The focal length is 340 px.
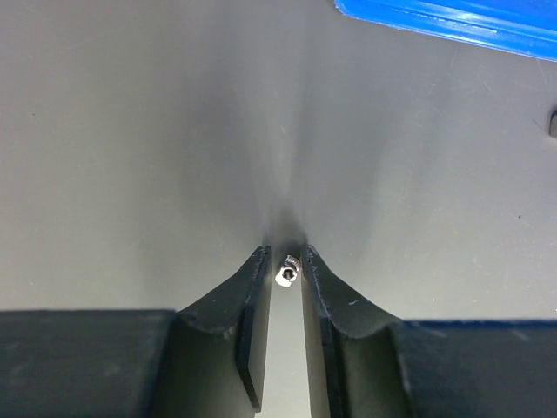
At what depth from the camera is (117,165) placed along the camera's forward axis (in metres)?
0.135

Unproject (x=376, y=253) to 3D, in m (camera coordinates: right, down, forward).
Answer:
(0.041, 0.020, 0.151)

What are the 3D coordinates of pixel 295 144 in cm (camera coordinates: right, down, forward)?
(0.5, -2.5, 13.2)

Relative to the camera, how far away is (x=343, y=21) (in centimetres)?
11.6

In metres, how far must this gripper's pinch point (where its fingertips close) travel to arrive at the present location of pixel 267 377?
0.075

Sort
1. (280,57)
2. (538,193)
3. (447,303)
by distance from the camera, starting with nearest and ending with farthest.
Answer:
(280,57) < (538,193) < (447,303)

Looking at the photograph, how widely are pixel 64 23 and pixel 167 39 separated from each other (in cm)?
3.5

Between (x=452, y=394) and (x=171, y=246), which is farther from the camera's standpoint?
(x=171, y=246)

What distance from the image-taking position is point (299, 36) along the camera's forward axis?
0.118 m

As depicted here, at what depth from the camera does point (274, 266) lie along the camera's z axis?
153 millimetres

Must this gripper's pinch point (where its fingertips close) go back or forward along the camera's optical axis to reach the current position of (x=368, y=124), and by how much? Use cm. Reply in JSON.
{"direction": "back", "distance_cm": 2.0}

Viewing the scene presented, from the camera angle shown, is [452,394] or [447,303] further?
[447,303]

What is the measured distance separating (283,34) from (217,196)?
0.215 ft

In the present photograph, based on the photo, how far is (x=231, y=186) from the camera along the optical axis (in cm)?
13.8

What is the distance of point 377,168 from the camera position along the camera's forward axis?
13.6 centimetres

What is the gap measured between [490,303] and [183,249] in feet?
0.481

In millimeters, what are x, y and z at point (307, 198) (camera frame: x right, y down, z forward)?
(10, -5, 140)

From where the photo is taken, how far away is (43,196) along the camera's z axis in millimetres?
139

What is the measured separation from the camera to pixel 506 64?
0.122 meters

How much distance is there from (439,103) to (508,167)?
41 mm

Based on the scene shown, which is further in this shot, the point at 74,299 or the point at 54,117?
the point at 74,299

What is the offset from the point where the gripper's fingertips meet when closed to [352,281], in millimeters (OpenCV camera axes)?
(31, 14, 7)

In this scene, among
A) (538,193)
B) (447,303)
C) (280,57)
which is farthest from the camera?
(447,303)

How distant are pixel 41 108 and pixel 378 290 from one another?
0.158 metres

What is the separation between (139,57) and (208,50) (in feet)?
0.081

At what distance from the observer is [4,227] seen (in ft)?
0.473

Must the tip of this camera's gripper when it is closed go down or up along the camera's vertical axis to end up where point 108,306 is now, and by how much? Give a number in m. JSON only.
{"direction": "down", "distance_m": 0.027}
